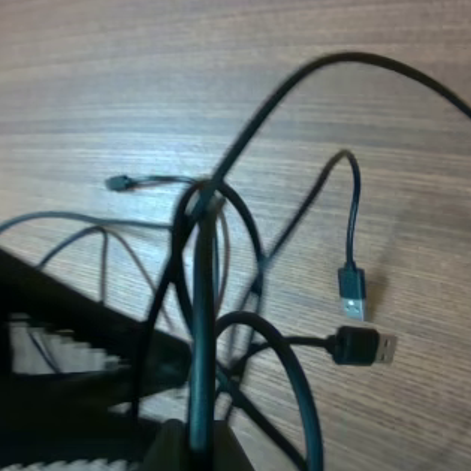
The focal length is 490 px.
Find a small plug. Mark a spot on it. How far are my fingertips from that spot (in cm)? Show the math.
Where the fingertips would meet: pixel (197, 444), depth: about 9.5 cm
Small plug: pixel (350, 275), depth: about 27.3 cm
Forward = object depth - fingertip depth = 27.3 - 9.5 = 17.8 cm
Right of the fingertips: about 8.6 cm
Down from the fingertips: about -3.0 cm
Distance = sqrt(forward^2 + right^2 + down^2) = sqrt(17.8^2 + 8.6^2 + (-3.0)^2) = 20.0 cm
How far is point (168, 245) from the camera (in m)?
0.346
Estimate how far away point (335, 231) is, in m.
0.288
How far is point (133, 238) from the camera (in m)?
0.362
